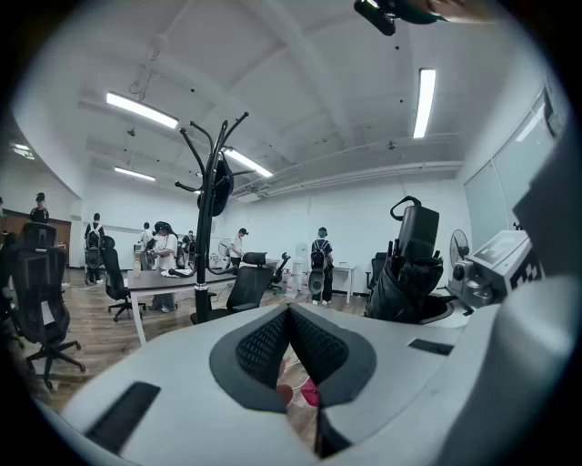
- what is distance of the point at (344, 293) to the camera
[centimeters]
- ~308.3 centimeters
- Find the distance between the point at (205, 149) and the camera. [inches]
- ~112.0 inches
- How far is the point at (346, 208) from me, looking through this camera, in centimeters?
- ~348.3 centimeters
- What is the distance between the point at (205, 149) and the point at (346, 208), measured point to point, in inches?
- ~158.7 inches
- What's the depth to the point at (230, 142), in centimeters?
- ~292.3 centimeters
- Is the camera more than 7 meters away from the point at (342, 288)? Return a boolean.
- false
